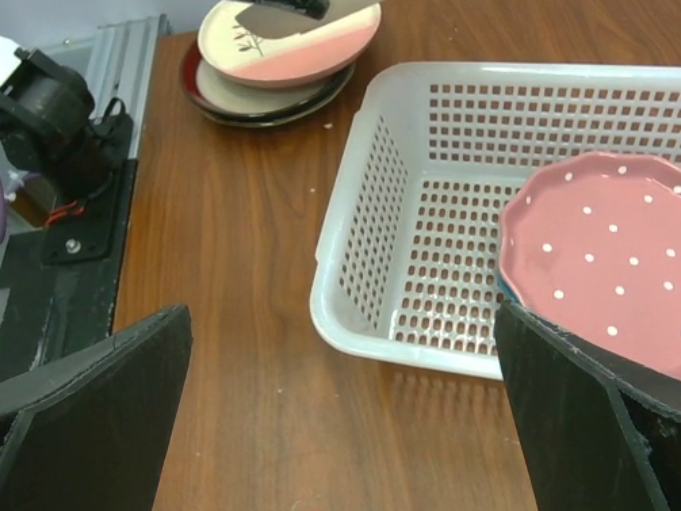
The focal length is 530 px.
How far left or right should I steer the arm to line up with the white lattice plastic basket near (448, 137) (centimeters)? 9.4 centimetres right
In the direction the gripper is pointing, how far off is the white lattice plastic basket (centimeters)? about 30.8 centimetres
